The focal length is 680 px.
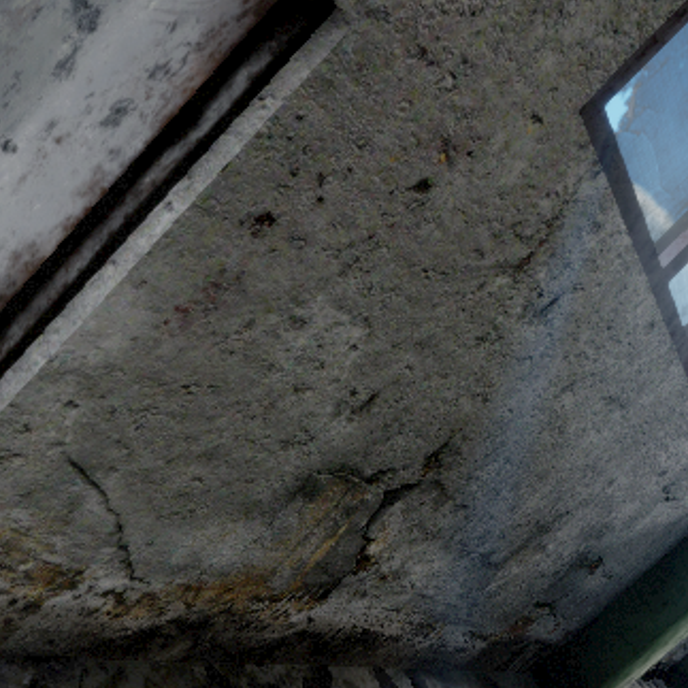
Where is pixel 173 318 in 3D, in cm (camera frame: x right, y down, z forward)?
(-45, -7, 180)

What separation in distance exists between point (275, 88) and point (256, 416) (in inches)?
41.4

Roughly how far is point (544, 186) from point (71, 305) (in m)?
1.52

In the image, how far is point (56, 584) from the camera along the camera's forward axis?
2.23 meters

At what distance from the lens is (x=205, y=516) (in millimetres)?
2422

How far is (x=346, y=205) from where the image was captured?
1868 millimetres

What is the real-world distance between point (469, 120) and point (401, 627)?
3226mm

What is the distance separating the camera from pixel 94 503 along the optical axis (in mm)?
2088

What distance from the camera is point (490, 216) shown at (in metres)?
2.21

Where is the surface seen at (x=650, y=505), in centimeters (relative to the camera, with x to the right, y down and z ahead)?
(235, 124, 531)

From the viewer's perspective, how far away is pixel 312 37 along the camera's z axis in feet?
5.29

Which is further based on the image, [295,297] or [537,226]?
[537,226]

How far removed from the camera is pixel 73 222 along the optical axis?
1.72m

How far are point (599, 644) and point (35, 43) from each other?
682 centimetres

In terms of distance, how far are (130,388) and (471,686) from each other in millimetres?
4556

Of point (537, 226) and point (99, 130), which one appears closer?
point (99, 130)

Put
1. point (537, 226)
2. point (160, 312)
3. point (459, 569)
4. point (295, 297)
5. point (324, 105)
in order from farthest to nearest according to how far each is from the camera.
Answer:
point (459, 569) > point (537, 226) > point (295, 297) > point (160, 312) > point (324, 105)

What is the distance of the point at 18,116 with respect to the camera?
1955mm

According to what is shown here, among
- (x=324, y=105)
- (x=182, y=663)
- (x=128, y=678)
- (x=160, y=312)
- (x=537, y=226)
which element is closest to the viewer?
(x=324, y=105)

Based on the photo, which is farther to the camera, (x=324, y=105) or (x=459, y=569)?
(x=459, y=569)

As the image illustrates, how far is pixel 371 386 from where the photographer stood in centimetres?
245

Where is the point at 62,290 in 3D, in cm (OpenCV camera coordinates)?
(-71, -14, 171)

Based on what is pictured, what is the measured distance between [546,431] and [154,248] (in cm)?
244
